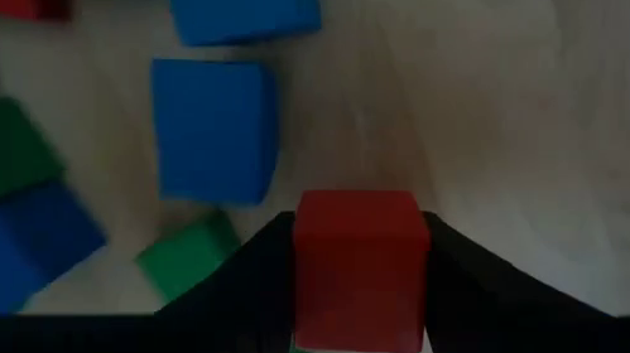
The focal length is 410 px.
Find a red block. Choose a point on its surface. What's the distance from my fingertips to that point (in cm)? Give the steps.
Where the fingertips would meet: at (356, 230), depth ~ 11.0 cm
Red block: at (361, 267), depth ~ 8.5 cm
Forward = object depth - fingertip depth = 8.5 - 11.0 = -2.5 cm
Right of the fingertips ~ -0.1 cm
Down from the fingertips ~ 0.4 cm
Straight-line distance = sqrt(forward**2 + right**2 + down**2) = sqrt((-2.5)**2 + (-0.1)**2 + 0.4**2) = 2.5 cm
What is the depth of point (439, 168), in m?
0.121
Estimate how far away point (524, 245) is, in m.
0.123
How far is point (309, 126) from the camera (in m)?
0.124
